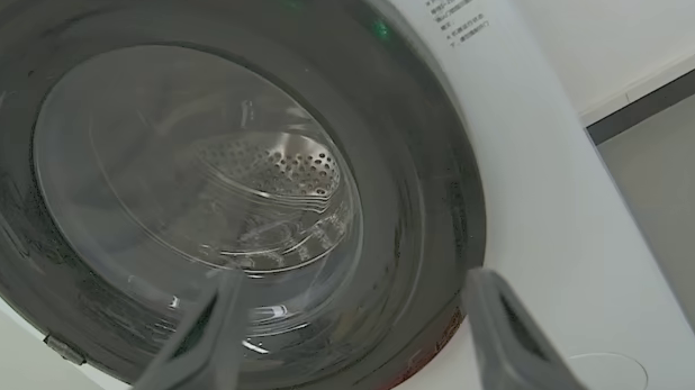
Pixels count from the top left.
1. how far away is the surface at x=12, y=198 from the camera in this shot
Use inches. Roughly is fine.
~20 in
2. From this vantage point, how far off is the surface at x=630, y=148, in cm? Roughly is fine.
~99 cm
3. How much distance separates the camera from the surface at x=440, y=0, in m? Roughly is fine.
~0.39 m
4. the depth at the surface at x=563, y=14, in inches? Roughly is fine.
~38 in
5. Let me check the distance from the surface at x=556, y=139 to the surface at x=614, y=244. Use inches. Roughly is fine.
~5 in
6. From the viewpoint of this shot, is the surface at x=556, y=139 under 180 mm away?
no
